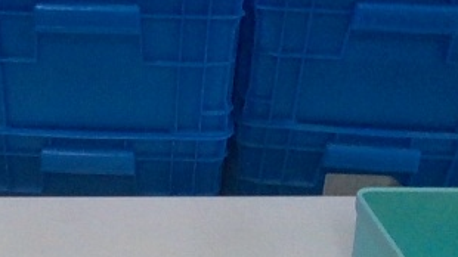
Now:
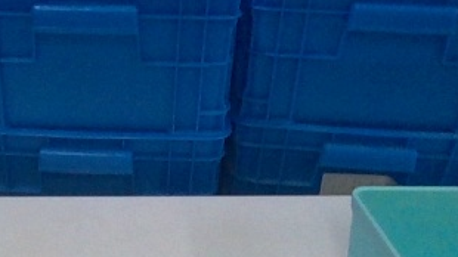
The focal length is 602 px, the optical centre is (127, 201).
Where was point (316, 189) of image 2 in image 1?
[319, 190]
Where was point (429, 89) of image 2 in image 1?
[432, 89]
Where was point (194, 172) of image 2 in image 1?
[196, 172]
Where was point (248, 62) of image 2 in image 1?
[251, 62]
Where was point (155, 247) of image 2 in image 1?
[158, 247]
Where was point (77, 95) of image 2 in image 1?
[79, 94]
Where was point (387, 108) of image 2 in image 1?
[390, 108]
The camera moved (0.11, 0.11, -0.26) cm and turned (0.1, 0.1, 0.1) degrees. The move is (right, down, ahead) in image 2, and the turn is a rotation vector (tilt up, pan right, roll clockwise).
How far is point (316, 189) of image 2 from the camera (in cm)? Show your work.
Same point in image 1: (319, 190)
Lens distortion: small
Corrected for the turn = (319, 190) rotated by (-0.1, -0.1, -0.1) degrees = (318, 191)
Parallax in x = 318 − 316 = 2 px, too small to triangulate
Estimated depth ≈ 72.5 cm
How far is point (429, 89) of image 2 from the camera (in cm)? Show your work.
Same point in image 1: (432, 89)
Lens distortion: small
Corrected for the turn = (432, 89) rotated by (-0.1, -0.1, -0.1) degrees = (430, 90)
Parallax in x = 430 − 429 = 1 px, too small to triangulate
Estimated depth ≈ 65.4 cm
